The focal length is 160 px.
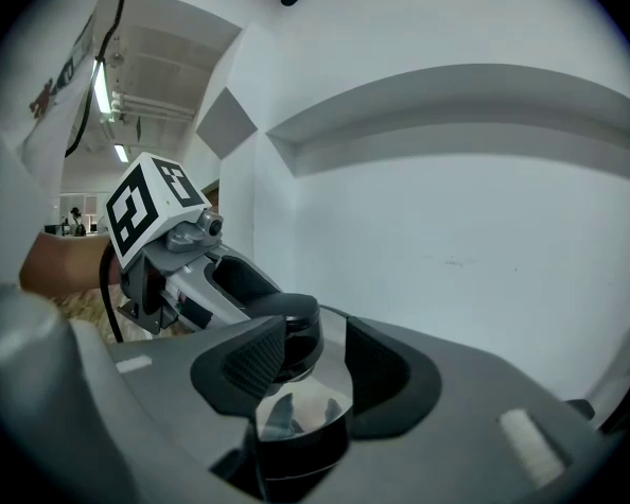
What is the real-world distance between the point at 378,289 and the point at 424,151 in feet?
1.374

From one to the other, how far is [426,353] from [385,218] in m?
0.434

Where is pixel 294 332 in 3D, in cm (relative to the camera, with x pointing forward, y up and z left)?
(12.2, -6.5, 1.7)

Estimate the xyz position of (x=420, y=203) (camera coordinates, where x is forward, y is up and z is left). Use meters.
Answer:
(0.366, 0.126, -0.279)

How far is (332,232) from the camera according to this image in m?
0.551

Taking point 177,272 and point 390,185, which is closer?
point 177,272

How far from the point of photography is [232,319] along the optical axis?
4.03 inches

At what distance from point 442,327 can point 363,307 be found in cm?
25.0

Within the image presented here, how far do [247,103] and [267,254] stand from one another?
1.823ft

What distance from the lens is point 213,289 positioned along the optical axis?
109 mm

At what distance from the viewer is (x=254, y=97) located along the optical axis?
41.6 centimetres

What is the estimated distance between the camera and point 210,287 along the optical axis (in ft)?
0.356

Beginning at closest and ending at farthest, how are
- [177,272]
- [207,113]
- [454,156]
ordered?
1. [177,272]
2. [454,156]
3. [207,113]

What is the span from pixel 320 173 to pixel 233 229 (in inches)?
16.66

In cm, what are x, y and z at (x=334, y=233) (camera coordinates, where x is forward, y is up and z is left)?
(54.7, 6.2, -6.8)

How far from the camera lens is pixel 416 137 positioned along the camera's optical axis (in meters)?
0.334

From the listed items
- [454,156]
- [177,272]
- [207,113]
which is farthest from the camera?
[207,113]

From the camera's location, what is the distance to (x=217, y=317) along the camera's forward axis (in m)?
0.098

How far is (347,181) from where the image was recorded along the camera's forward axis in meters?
0.490

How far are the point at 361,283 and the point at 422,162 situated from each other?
0.401 metres

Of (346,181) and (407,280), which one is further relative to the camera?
(346,181)

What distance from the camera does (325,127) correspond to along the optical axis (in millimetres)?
467

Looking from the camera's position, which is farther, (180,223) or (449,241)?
(449,241)
